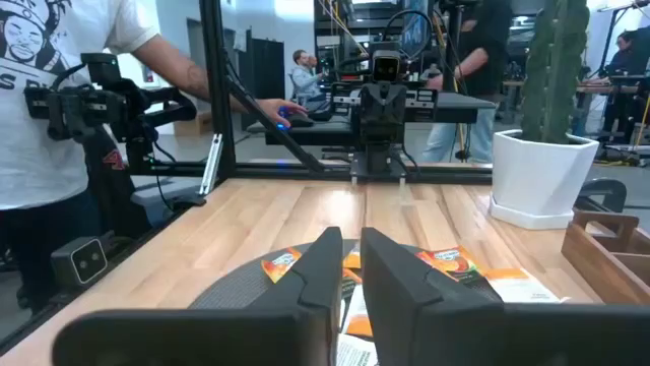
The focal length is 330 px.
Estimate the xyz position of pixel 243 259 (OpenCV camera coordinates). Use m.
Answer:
(-0.108, 0.102, 0.452)

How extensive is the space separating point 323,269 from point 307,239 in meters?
0.436

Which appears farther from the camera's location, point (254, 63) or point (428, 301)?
point (254, 63)

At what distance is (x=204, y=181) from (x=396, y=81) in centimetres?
44.4

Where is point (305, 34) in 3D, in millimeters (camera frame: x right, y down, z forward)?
(-253, -2257, 4912)

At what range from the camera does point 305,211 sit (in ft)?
1.981

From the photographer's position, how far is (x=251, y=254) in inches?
18.26

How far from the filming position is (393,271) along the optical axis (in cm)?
7.5

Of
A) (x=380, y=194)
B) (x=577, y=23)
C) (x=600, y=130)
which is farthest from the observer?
(x=600, y=130)

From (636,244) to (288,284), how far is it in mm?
530

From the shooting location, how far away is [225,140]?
0.770 m

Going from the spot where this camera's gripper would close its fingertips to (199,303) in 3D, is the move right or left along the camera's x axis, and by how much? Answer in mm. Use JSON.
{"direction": "left", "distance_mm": 147}

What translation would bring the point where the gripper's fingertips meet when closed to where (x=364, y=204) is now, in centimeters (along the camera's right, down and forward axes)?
(7.0, 1.9, 52.2)

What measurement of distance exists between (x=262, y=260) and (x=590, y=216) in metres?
0.434

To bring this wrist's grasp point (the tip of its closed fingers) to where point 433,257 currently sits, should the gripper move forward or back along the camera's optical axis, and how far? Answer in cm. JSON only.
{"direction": "forward", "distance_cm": 33.0}

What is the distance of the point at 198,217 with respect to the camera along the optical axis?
58.6 centimetres

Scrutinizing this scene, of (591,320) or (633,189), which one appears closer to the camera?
(591,320)

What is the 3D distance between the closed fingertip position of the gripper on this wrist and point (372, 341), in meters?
0.237

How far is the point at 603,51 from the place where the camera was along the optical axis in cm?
435.6

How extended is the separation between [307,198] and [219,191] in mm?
196

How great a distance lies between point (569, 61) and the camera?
47.1 cm

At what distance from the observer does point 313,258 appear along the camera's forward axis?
0.080 metres

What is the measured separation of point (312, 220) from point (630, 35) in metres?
5.513

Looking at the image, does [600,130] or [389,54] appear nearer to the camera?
[389,54]

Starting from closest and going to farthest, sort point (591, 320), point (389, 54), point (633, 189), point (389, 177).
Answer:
point (591, 320) < point (389, 54) < point (389, 177) < point (633, 189)

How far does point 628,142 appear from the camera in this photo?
13.290 feet

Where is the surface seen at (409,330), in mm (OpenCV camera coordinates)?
(18, 30, 67)
